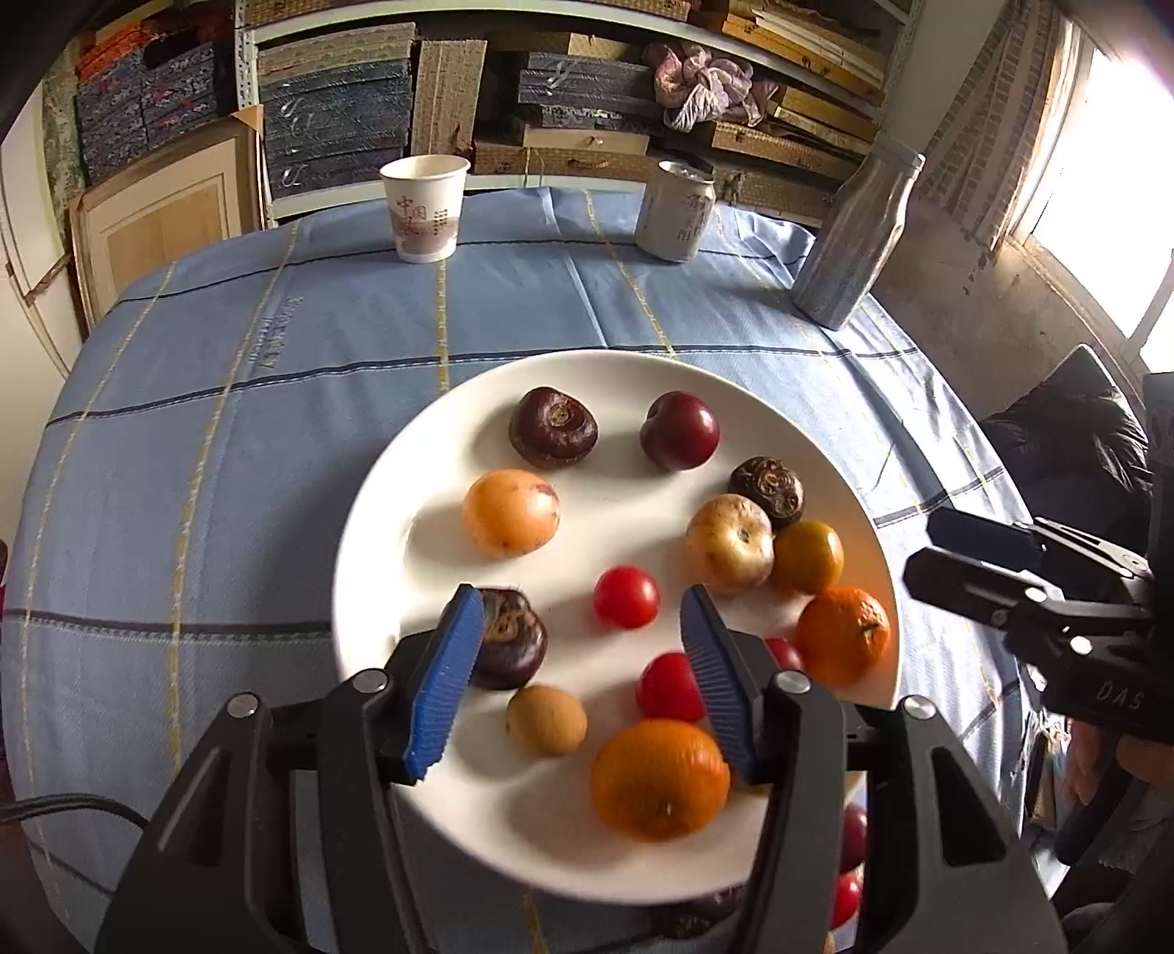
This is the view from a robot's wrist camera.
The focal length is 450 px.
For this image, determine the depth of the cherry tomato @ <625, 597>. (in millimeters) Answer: 168
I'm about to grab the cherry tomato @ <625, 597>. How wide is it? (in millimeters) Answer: 27
